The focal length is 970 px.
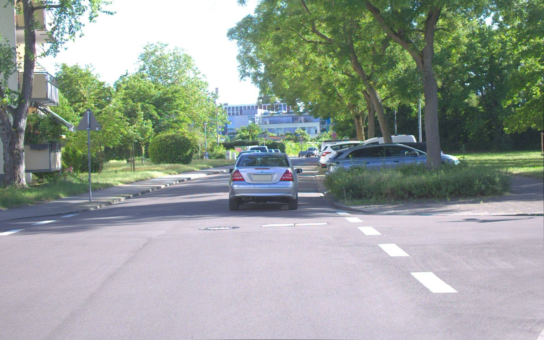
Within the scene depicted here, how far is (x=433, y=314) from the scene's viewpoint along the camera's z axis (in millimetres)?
8787

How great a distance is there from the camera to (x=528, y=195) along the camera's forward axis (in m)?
24.9

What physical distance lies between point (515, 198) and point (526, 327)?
1655cm

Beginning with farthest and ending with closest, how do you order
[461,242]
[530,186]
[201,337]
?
[530,186] > [461,242] > [201,337]

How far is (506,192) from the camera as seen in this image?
81.5ft

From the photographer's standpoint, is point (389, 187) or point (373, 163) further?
point (373, 163)

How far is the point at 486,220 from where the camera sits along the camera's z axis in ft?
61.9

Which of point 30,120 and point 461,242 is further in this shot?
point 30,120

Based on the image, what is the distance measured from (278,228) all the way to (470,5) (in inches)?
474

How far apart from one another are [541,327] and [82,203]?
24033 mm

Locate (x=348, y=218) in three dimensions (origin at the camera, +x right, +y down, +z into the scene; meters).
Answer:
(1.65, 1.10, 20.49)

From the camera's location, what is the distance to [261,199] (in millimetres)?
22659

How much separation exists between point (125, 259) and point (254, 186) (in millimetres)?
8940

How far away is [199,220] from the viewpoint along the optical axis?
69.2 feet

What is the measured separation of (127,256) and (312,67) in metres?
39.8

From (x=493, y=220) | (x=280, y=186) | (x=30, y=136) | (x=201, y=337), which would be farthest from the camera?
(x=30, y=136)

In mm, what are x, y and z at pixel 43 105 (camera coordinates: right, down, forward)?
(-8939, -2405, 38299)

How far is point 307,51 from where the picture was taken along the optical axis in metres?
48.2

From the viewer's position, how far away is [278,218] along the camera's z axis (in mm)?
21266

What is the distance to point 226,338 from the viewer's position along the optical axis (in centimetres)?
788

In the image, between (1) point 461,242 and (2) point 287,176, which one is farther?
(2) point 287,176

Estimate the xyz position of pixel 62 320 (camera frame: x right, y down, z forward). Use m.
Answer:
(-1.89, 1.38, 8.81)

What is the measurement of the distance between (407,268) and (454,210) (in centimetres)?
1052
